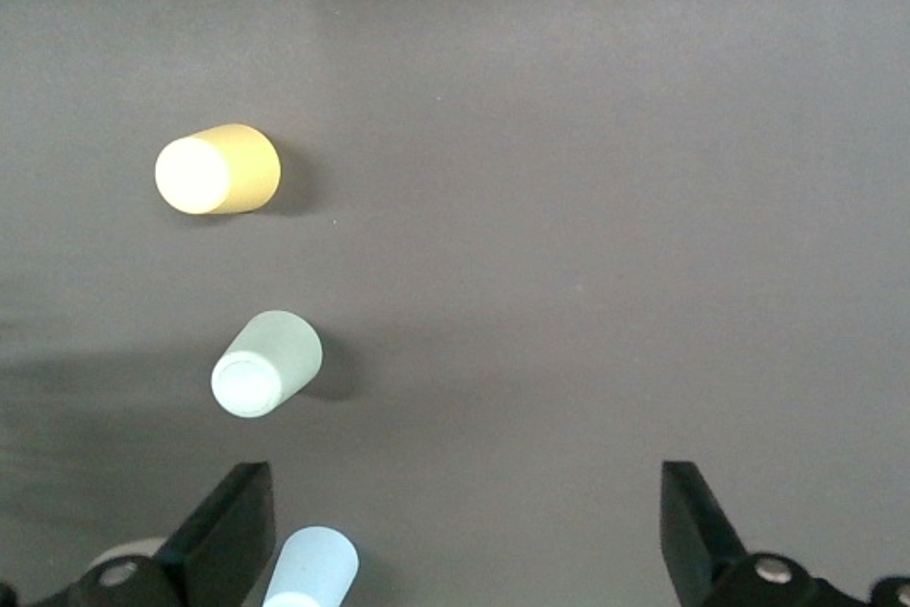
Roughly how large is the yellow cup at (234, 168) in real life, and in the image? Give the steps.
Actual span ~ 9.9 cm
Edges: (156, 168), (279, 168)
Apparent span = 279 - 156 = 123 px
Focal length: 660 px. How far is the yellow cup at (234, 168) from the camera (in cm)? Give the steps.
Distance from the camera = focal length * actual span / apparent span = 660 * 9.9 / 123 = 53.1 cm
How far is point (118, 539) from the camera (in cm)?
64.1
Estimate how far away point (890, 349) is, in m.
0.60
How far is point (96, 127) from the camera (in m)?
0.56
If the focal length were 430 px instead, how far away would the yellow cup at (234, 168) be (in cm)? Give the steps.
Distance from the camera = focal length * actual span / apparent span = 430 * 9.9 / 123 = 34.6 cm
